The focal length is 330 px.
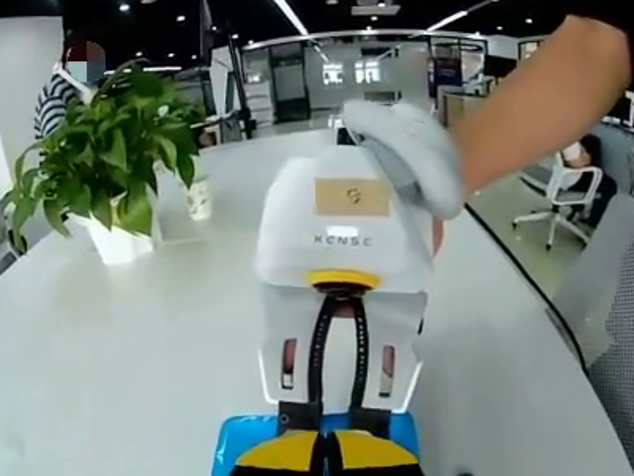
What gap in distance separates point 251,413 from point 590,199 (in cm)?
212.9

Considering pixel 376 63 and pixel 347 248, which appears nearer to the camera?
pixel 347 248

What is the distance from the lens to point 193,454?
208 mm

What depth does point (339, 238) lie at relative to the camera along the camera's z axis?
10.7 centimetres

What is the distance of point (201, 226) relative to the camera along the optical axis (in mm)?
638

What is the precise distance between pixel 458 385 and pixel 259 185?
69.3 centimetres

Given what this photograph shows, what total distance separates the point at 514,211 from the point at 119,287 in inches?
103.40

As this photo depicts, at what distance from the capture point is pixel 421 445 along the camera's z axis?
199 millimetres

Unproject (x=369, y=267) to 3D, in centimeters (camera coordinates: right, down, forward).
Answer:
(1.8, 1.0, 11.0)

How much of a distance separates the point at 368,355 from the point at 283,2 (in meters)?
5.505

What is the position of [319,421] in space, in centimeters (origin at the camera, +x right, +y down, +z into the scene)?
(0.1, 9.5, 15.4)

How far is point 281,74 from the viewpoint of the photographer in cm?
561.8

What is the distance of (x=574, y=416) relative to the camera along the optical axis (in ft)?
0.599

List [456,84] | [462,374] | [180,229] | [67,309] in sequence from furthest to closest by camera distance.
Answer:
1. [456,84]
2. [180,229]
3. [67,309]
4. [462,374]

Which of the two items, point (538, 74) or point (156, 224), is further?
point (156, 224)

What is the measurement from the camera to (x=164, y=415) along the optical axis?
0.804 feet

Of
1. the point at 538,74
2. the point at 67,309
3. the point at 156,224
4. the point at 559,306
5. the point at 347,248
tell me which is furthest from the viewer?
the point at 156,224

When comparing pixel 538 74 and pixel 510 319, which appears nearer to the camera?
pixel 538 74

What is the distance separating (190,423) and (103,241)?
16.67 inches

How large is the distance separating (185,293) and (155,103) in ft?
1.007

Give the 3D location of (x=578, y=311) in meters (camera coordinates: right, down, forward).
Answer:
(0.286, 0.070, 0.275)

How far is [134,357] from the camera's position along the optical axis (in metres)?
0.317

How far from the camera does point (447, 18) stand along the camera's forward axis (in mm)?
4735
